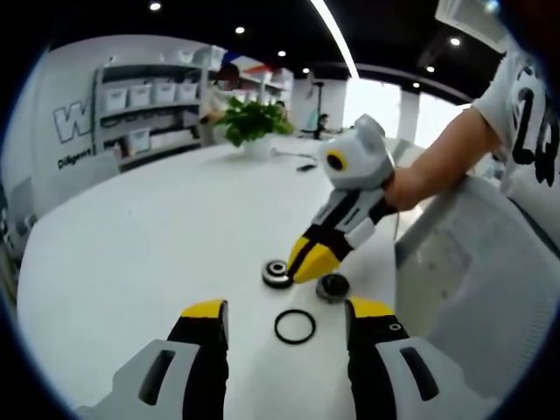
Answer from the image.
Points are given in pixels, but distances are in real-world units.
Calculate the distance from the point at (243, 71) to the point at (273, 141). around 276.8cm
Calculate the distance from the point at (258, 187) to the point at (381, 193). around 40.2cm
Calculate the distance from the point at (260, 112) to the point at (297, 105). around 445.0cm
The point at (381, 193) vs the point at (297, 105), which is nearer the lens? the point at (381, 193)
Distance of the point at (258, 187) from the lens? around 53.6cm
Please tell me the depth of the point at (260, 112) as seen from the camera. around 73.2cm
